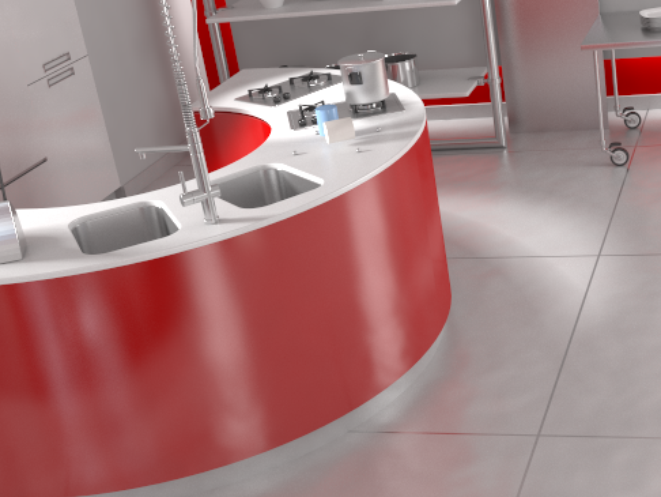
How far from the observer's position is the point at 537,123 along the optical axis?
7.09 meters

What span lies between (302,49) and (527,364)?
11.6 ft

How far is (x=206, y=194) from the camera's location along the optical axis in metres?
3.86

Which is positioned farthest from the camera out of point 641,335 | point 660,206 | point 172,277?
point 660,206

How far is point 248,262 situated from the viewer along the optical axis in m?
3.86

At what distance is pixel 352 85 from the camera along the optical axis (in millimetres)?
4768

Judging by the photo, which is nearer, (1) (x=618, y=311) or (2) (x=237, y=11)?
(1) (x=618, y=311)

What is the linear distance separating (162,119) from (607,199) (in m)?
2.97

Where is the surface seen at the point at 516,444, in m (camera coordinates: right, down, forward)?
(0.62, 0.66, 4.01)

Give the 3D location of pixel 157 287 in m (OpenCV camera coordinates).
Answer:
(-0.53, 0.12, 3.78)

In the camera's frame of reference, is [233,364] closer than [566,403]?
Yes

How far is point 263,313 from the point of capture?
393cm

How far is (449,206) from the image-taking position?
6.21 m

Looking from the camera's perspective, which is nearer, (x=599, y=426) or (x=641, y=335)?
(x=599, y=426)

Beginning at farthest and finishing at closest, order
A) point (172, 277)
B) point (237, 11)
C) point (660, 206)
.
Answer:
point (237, 11), point (660, 206), point (172, 277)

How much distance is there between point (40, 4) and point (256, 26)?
4.94 ft

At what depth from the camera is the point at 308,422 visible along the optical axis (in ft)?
13.5

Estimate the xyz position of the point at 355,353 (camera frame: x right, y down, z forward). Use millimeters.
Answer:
(88, 363, 4190)

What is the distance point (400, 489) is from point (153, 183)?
12.8ft

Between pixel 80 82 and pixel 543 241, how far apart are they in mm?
2768

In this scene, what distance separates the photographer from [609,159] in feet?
21.2

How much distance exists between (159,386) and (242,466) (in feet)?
1.44

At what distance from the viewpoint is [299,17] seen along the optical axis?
292 inches
